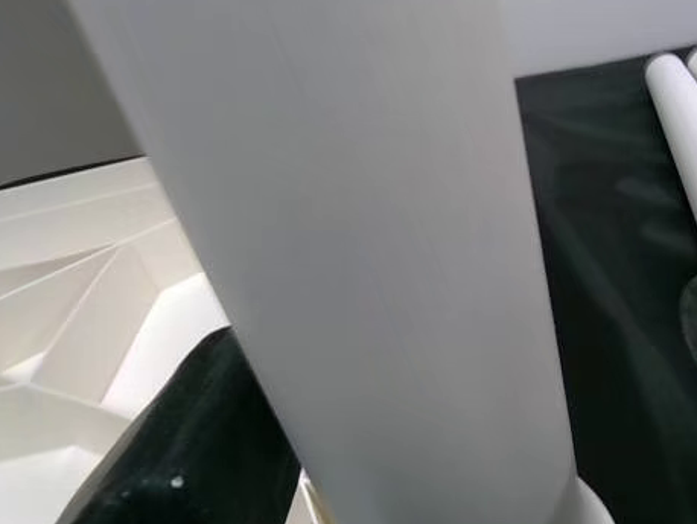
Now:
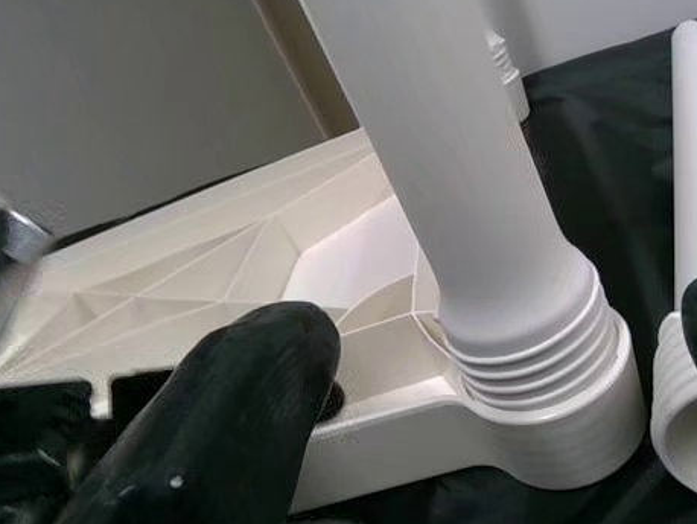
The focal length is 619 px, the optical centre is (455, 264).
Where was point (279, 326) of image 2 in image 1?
on the gripper
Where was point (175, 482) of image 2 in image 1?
on the gripper
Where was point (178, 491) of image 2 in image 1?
on the gripper
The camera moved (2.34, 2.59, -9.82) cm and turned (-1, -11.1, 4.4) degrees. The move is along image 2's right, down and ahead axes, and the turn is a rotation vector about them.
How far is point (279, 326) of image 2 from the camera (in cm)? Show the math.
Match in image 1: it moves with the camera, so can't triangulate
Depth ≈ 8.6 cm
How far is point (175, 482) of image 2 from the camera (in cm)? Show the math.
Match in image 1: it moves with the camera, so can't triangulate
Depth ≈ 6.0 cm
